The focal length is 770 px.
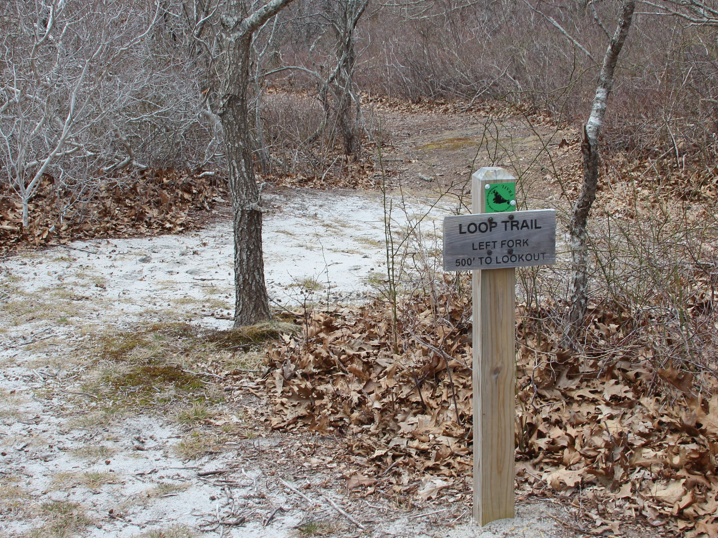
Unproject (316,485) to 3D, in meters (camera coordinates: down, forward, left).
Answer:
(1.11, 3.92, 0.22)

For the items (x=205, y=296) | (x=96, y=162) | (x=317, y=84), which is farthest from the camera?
(x=317, y=84)

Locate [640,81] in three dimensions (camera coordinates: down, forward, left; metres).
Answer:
(-2.98, 12.10, -4.47)

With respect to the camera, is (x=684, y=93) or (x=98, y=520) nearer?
(x=98, y=520)

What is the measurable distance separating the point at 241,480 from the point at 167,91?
8291mm

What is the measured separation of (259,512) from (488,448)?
3.89ft

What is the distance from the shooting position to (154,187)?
34.3 ft

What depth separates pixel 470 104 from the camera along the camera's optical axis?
1281 cm

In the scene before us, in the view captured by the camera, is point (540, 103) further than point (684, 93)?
Yes

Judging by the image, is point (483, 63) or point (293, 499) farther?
point (483, 63)

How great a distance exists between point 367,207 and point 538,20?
30.8 ft

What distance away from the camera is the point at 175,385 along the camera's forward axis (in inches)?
203

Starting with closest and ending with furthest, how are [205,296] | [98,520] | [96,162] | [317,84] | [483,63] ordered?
1. [98,520]
2. [205,296]
3. [96,162]
4. [317,84]
5. [483,63]

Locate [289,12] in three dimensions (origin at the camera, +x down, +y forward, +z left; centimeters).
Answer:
(-494, 1482, 134)

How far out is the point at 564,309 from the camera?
192 inches

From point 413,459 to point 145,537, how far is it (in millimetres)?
1394

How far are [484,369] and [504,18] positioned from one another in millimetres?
17891

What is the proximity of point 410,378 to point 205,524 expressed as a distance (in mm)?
1598

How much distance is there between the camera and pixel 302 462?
4.18 m

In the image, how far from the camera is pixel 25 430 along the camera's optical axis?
4517 mm

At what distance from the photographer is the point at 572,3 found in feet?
60.5

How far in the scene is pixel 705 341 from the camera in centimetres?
412

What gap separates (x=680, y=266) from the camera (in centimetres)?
462
